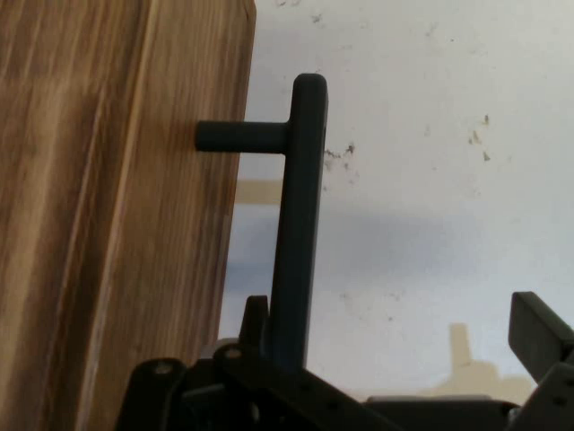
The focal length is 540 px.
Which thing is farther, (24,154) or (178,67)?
(178,67)

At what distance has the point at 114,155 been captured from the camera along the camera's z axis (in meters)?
0.170

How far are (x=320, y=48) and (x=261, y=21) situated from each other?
4.2 centimetres

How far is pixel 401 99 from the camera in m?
0.295

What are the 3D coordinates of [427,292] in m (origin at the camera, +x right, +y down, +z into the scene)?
(0.068, 0.038, 0.265)

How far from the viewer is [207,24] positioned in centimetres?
24.2

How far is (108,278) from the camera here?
0.550 feet

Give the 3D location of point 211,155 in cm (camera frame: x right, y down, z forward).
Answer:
(-3.6, -2.8, 25.3)

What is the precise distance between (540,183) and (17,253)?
23.2 cm

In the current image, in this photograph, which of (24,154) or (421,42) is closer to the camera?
(24,154)

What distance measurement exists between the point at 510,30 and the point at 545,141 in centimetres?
6.6

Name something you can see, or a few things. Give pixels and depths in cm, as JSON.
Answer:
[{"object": "black handle", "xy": [301, 224], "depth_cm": 21.1}]

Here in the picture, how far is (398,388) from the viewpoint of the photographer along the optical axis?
25.6 cm

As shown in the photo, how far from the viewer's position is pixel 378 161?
11.33 inches

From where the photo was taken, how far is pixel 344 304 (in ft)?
0.888

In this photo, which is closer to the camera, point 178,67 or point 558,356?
point 558,356

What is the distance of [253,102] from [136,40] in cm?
13.4

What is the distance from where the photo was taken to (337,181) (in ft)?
0.947
